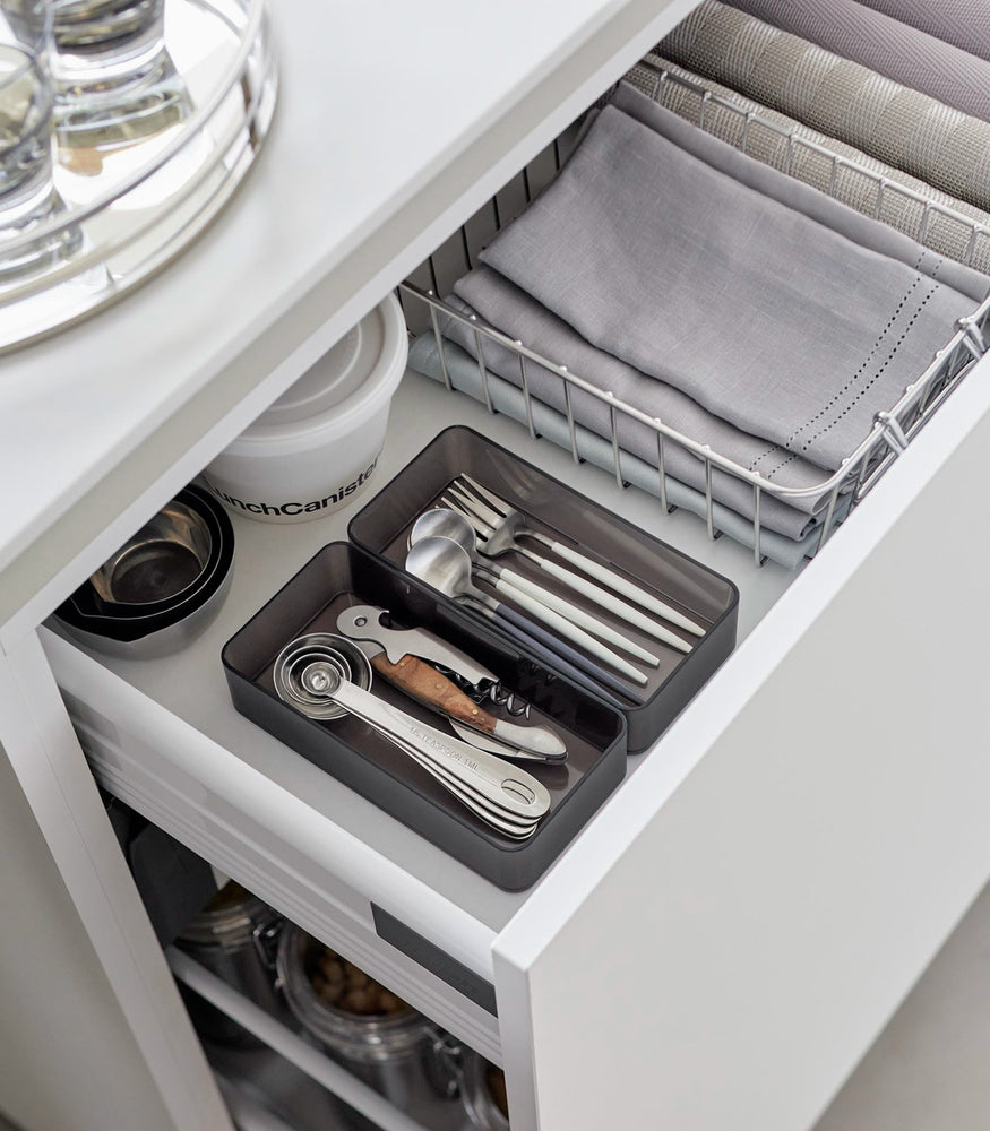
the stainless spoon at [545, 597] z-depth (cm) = 117.4
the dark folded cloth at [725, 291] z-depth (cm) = 124.8
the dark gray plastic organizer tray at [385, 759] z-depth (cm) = 113.3
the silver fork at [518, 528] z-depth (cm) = 120.6
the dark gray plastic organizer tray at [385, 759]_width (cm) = 9.9
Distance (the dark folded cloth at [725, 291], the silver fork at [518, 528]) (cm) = 17.0
